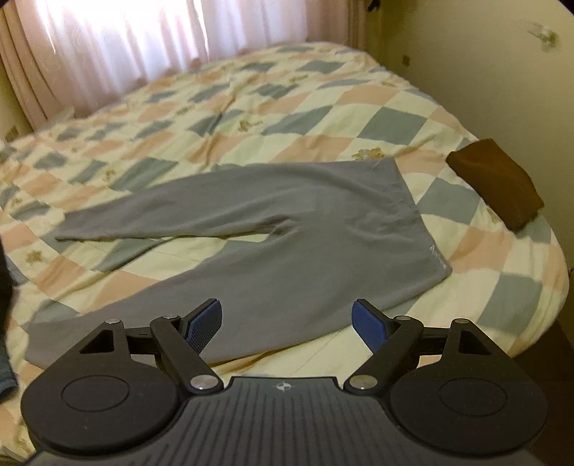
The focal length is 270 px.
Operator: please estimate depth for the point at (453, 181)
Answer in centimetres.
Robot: ~55.2 centimetres
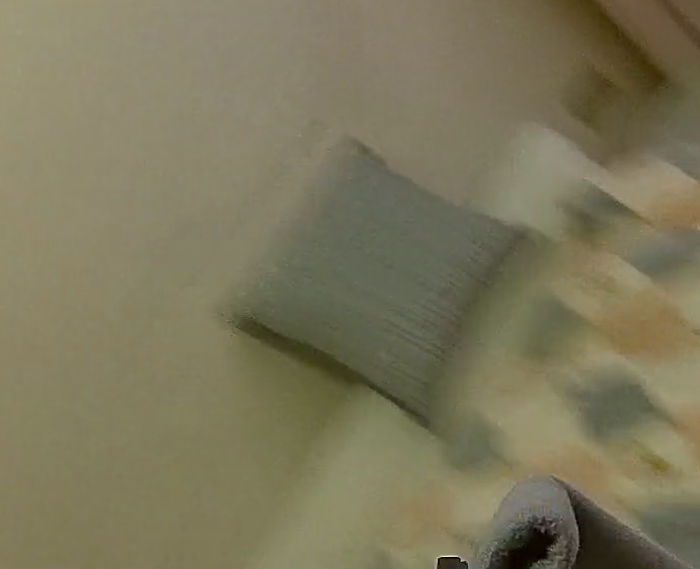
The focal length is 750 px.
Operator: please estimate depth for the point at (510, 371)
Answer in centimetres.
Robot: ~118.9 centimetres
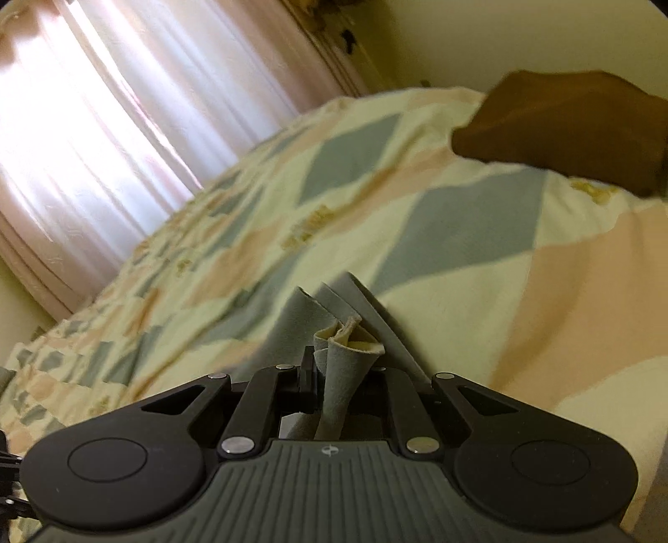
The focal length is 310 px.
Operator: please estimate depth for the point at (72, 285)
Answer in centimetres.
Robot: ~157.5 centimetres
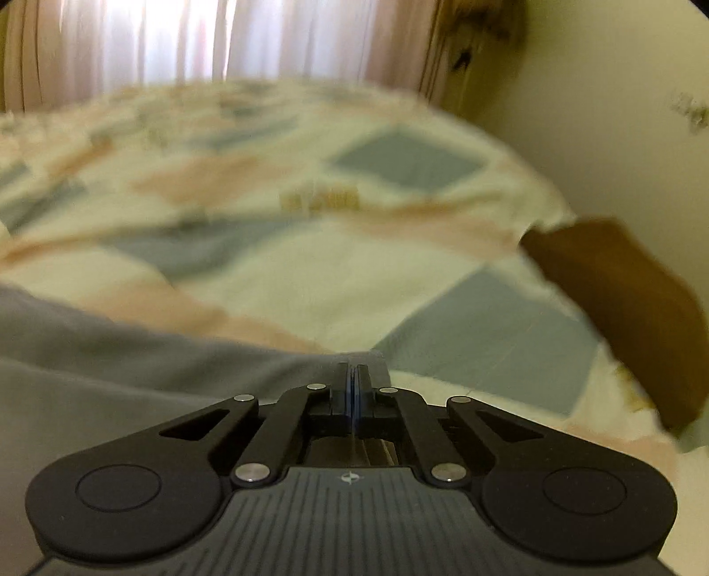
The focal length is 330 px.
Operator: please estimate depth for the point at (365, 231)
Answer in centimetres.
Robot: ~29.6 centimetres
